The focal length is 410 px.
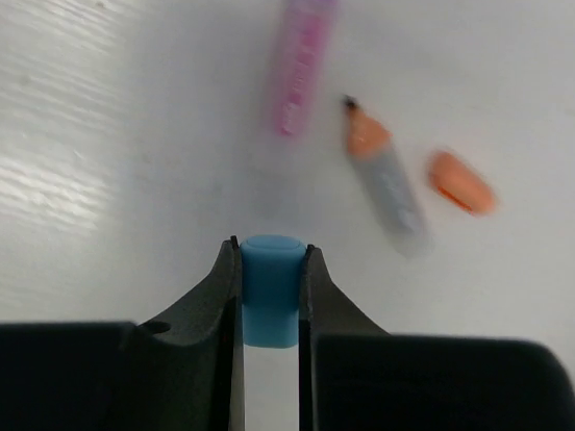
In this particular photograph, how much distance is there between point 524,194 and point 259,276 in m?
0.21

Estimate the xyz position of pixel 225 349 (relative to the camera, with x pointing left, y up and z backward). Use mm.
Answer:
(11, -23, -72)

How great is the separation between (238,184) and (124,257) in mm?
66

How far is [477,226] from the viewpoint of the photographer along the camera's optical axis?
25.7cm

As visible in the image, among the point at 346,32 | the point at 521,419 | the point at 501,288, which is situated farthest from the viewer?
the point at 501,288

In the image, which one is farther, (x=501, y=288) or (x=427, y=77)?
(x=501, y=288)

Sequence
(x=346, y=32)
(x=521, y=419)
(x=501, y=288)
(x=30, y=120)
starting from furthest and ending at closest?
1. (x=501, y=288)
2. (x=346, y=32)
3. (x=30, y=120)
4. (x=521, y=419)

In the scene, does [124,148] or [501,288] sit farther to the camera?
[501,288]

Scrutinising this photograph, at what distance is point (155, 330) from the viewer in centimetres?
7.3

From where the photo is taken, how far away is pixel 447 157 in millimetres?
223

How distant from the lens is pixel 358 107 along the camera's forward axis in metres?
0.20

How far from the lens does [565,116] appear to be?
244 millimetres

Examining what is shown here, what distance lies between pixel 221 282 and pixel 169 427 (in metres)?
0.05

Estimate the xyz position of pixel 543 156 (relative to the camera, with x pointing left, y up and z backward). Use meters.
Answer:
(-0.162, 0.037, -0.251)

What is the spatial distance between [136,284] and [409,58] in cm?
18.0

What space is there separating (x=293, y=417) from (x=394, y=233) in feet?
0.47

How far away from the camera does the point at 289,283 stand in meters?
0.13

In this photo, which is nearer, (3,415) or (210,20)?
(3,415)

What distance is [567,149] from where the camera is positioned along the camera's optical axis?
254 millimetres

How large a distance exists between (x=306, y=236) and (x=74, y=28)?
0.14 metres

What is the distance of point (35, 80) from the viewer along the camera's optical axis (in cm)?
16.4

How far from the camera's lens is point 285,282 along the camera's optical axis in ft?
0.43

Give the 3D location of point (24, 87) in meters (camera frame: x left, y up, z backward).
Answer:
(0.106, 0.051, -0.164)
